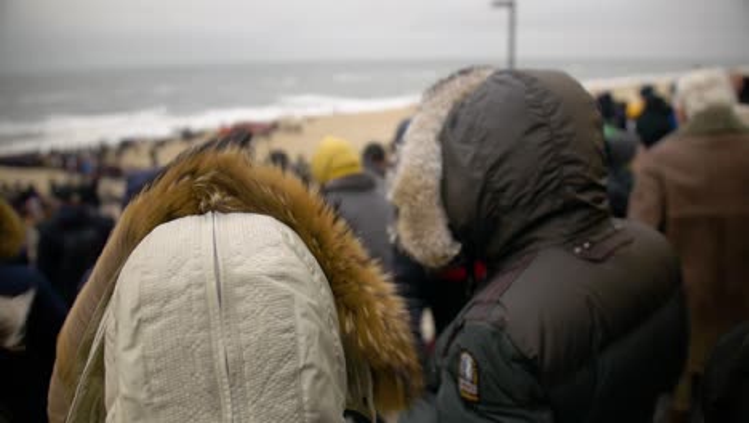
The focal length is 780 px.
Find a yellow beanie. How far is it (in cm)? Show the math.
Pixel: (335, 161)
Edge pixels: (312, 169), (356, 153)
Apparent span = sqrt((356 - 312)^2 + (169 - 153)^2) = 47 px
Actual span: about 21.8 cm
Distance from the camera = focal length * actual span / apparent span = 780 * 21.8 / 47 = 361.8 cm
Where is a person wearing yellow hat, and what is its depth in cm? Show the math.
Pixel: (354, 194)
Edge pixels: (324, 138), (391, 265)
Apparent span = sqrt((391 - 324)^2 + (265 - 138)^2) = 144 px
Actual span: about 63.7 cm
Distance from the camera = focal length * actual span / apparent span = 780 * 63.7 / 144 = 345.0 cm
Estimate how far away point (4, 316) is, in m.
2.01
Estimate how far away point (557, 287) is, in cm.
188.5
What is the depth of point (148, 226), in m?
1.65
